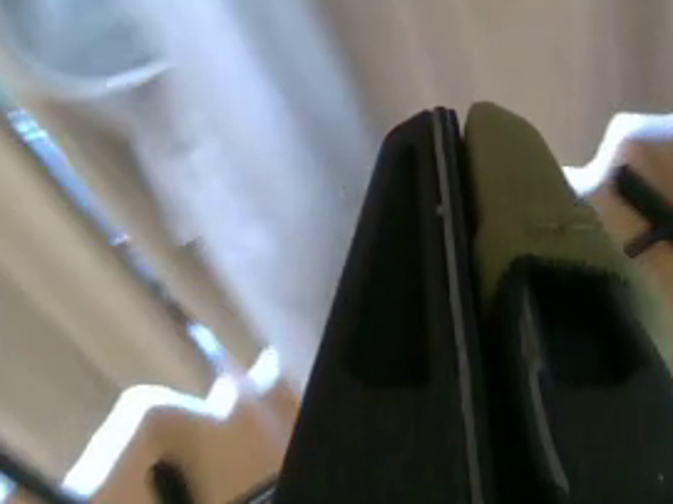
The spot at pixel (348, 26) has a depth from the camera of 84.8 cm.
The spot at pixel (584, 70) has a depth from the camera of 104.8 cm.
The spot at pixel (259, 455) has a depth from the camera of 109.7 cm.
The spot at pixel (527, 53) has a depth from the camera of 98.3 cm.
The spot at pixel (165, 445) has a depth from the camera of 114.5 cm.
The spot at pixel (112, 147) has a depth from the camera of 80.7 cm.
